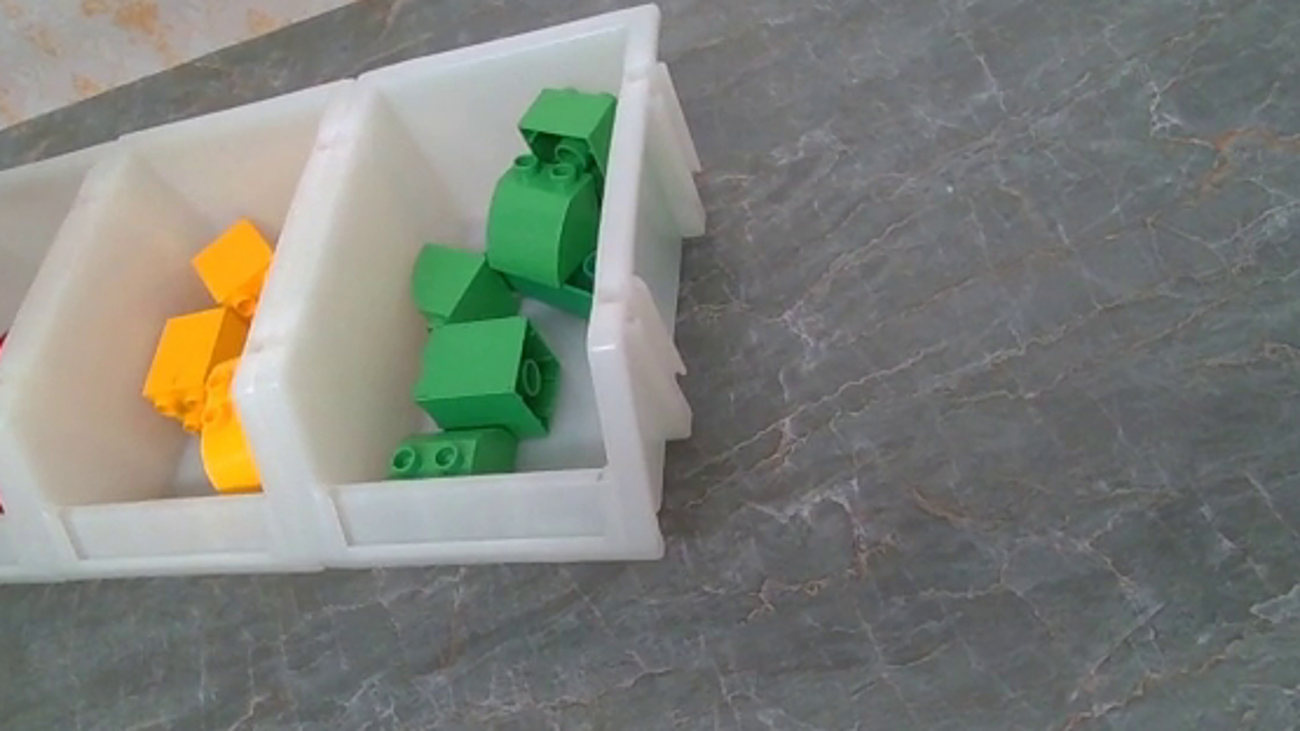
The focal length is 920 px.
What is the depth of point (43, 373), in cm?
33.1
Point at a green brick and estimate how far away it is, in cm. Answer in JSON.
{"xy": [457, 287], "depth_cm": 33.8}
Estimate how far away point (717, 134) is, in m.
0.382
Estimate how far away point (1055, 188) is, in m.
0.314
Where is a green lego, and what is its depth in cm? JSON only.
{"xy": [488, 369], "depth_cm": 31.1}
